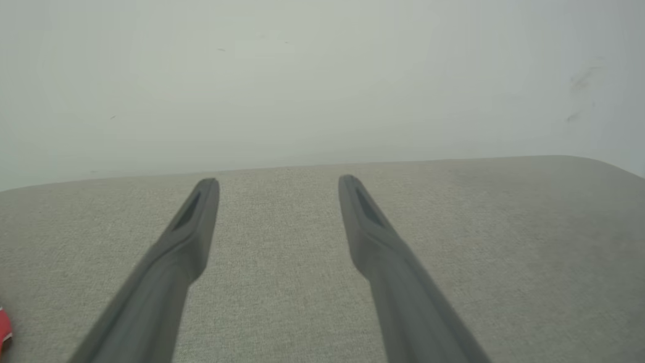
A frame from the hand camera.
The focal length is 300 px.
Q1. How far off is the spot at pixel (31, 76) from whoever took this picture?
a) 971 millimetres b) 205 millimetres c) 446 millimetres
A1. c

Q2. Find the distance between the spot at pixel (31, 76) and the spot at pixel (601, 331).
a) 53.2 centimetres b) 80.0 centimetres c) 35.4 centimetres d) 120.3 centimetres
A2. b

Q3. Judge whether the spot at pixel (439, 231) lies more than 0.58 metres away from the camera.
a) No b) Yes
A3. a

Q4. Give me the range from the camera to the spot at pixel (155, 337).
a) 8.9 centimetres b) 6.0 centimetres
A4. b

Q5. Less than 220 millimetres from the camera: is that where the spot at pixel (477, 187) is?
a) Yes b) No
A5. b

